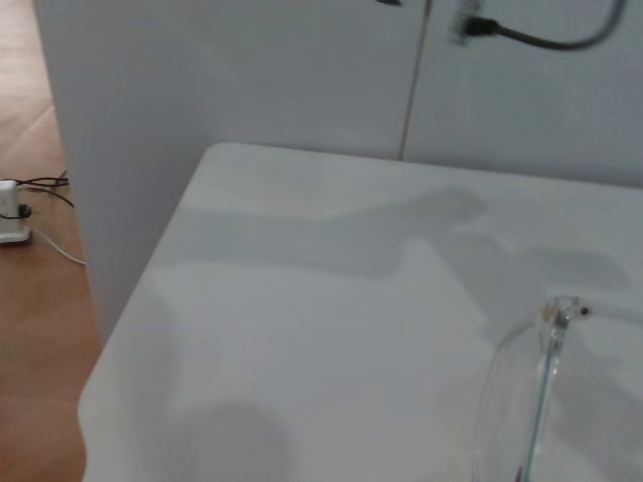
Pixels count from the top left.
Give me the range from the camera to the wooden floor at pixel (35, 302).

1445 mm

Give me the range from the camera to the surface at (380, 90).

674 mm

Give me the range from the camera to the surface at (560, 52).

647 mm

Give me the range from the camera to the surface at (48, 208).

1738 mm

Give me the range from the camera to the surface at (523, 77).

663 mm

